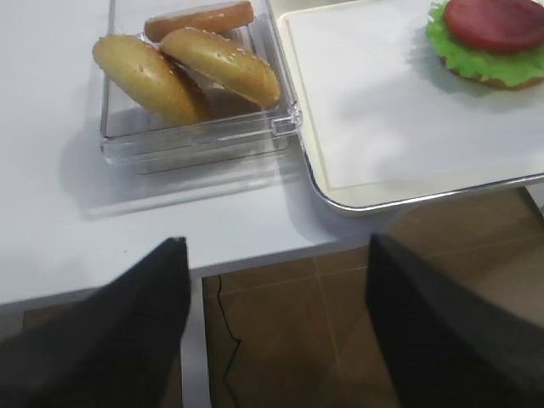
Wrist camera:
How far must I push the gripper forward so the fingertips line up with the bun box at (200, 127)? Around 17.5 centimeters forward.
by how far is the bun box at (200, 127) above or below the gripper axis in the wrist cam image Shift 0.3 centimeters up to line up.
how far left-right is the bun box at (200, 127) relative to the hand Close to 4.9 centimeters left.
